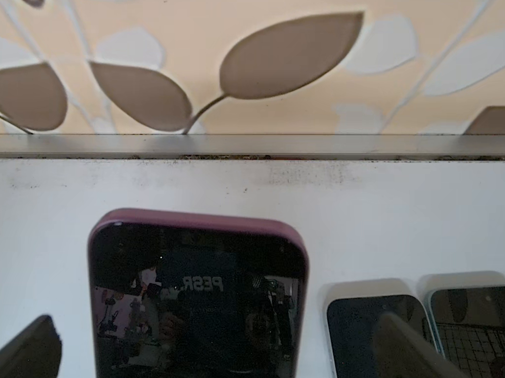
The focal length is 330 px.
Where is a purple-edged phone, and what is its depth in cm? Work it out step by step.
Position in the image: (197, 281)
Edges: (93, 325), (298, 335)
Span in the image = sqrt((298 - 93)^2 + (335 - 325)^2) = 205 px
Actual span: about 6.9 cm
Depth = focal length * actual span / span in the image = 330 * 6.9 / 205 = 11.1 cm
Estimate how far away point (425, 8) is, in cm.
21.1
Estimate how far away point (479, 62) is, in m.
0.249
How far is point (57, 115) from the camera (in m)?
0.313
